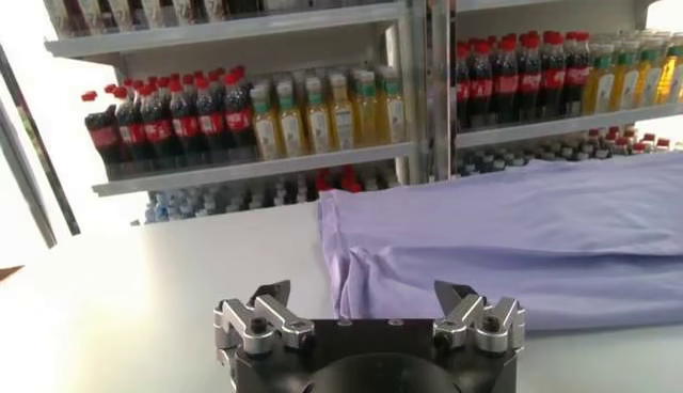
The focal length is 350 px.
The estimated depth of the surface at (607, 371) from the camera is 20.2 centimetres.
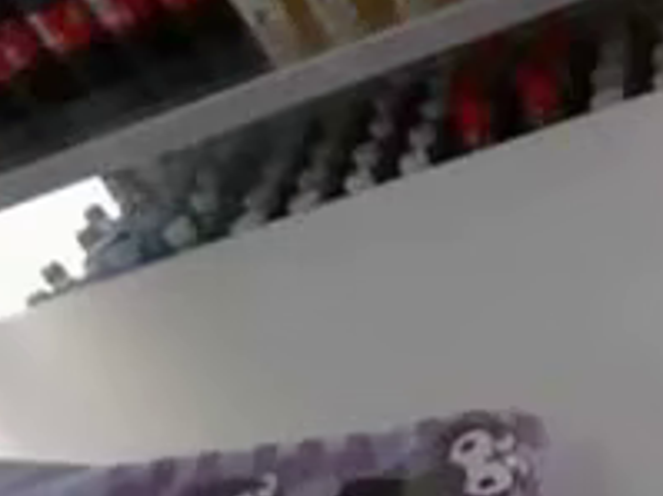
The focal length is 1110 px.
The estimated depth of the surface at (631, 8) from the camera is 123.9 centimetres.
